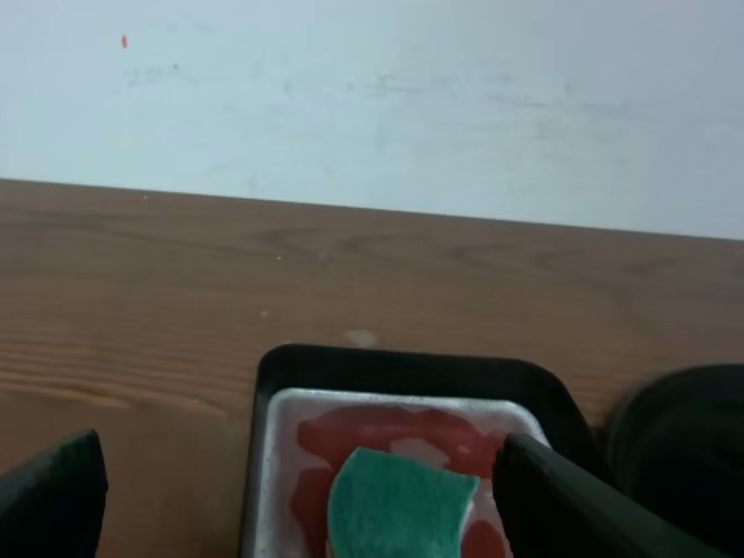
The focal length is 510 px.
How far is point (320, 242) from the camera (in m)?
0.53
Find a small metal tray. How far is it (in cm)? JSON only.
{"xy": [430, 408], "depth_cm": 32.4}
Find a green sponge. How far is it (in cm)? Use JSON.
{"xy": [399, 501], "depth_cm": 24.1}
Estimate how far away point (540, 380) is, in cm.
31.2
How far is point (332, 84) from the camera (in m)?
0.54
